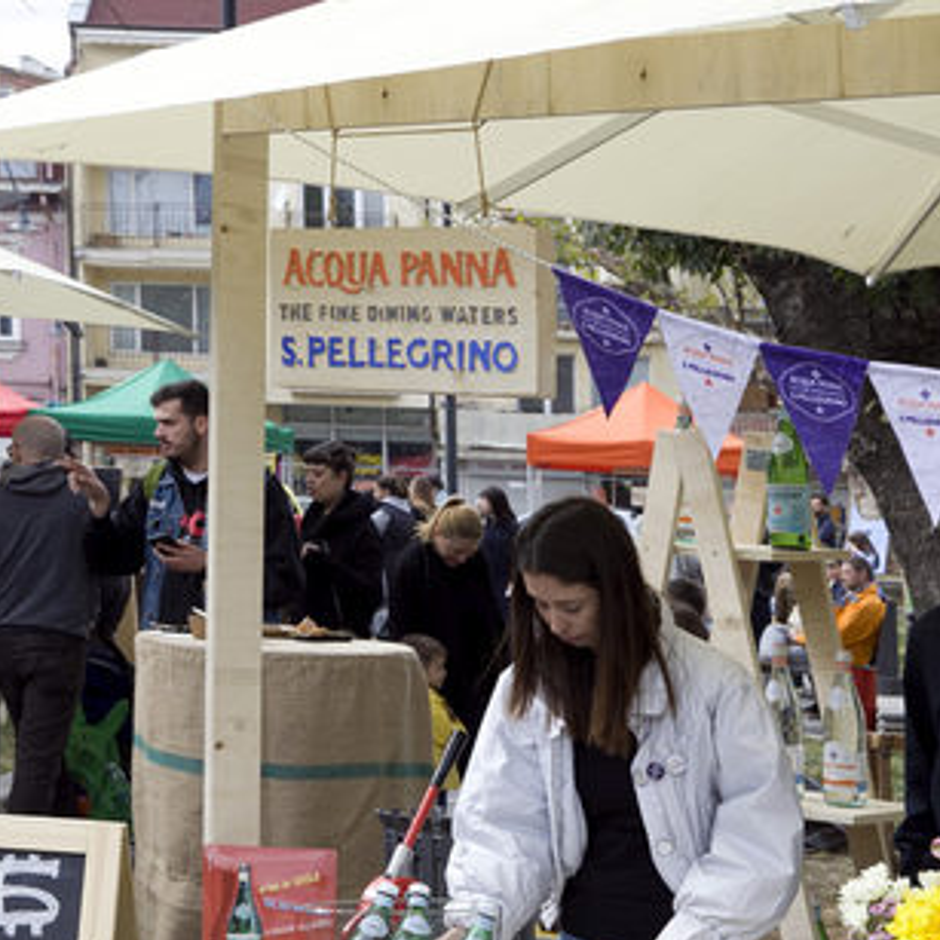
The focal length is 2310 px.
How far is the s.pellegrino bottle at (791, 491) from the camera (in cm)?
645.3
